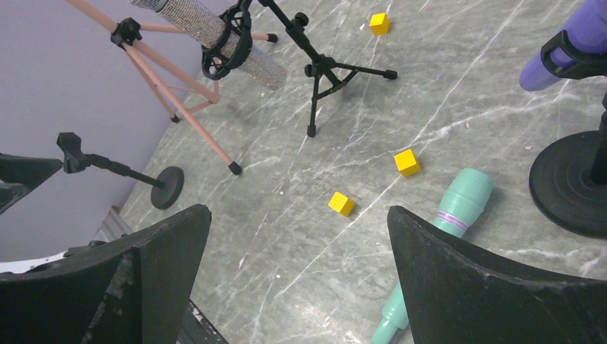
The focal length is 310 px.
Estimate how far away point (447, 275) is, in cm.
8.4
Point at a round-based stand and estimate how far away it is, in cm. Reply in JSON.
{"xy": [570, 198], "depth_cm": 31.6}
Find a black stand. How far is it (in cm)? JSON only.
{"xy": [167, 184], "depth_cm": 75.2}
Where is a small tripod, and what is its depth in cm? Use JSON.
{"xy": [317, 69], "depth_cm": 50.5}
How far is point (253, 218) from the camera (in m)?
0.572
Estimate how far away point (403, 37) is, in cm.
53.9
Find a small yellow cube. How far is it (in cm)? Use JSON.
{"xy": [407, 164], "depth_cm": 41.9}
